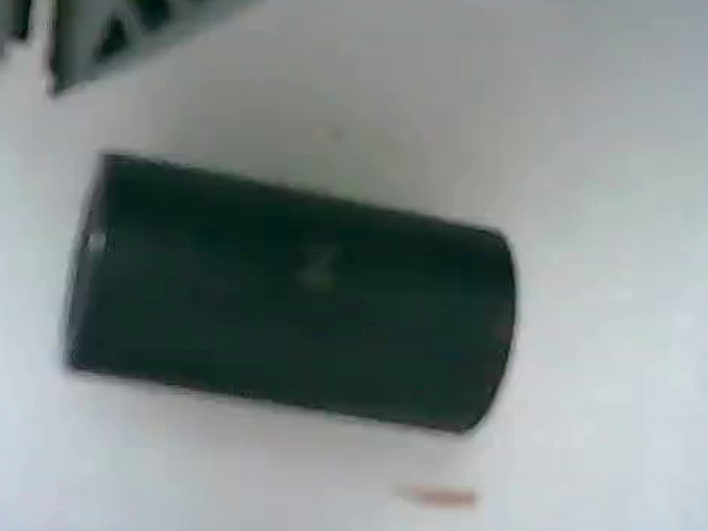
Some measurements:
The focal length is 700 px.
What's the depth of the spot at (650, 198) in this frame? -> Close to 6.6 in.
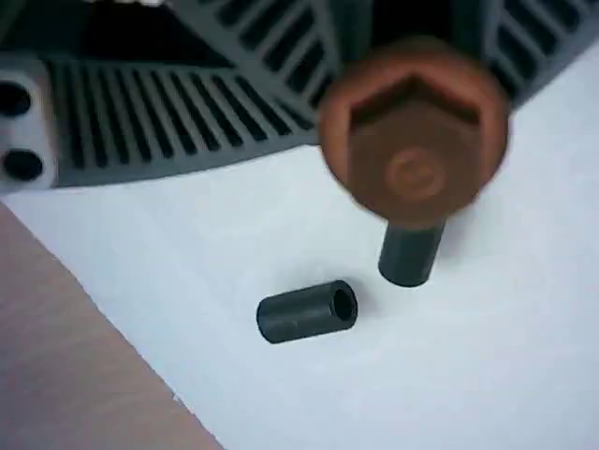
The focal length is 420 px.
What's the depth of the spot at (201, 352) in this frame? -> Close to 8.9 in.
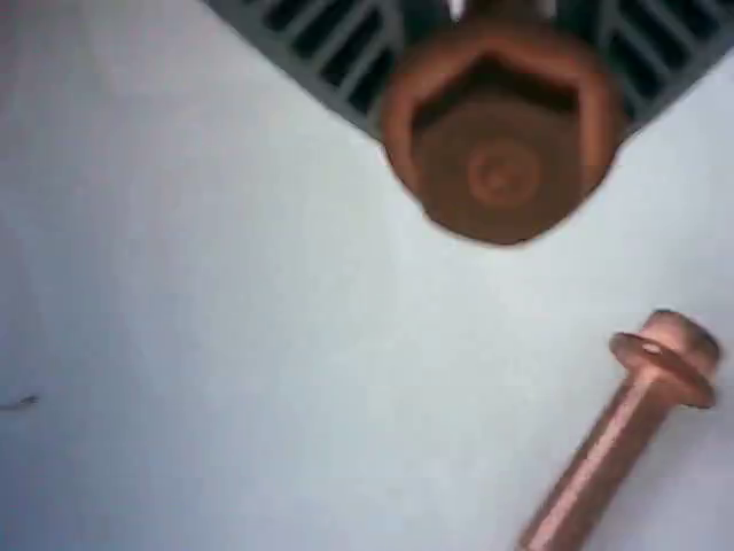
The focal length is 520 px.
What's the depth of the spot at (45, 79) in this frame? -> Close to 7.4 in.
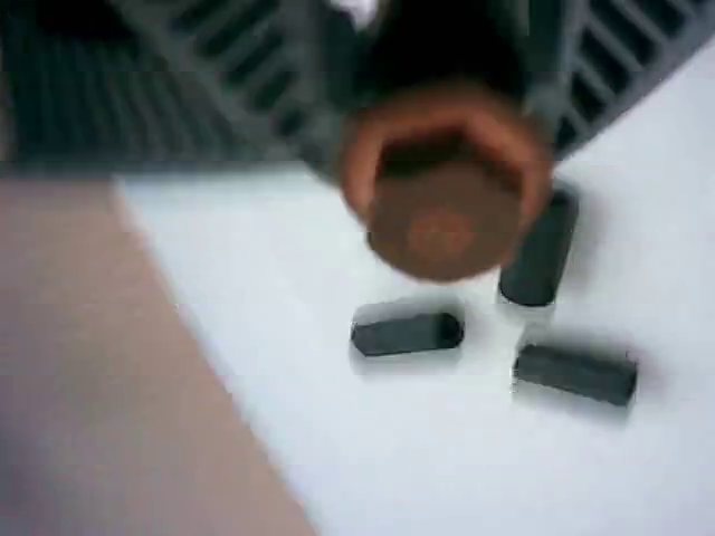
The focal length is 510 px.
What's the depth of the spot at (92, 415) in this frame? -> Close to 8.4 in.
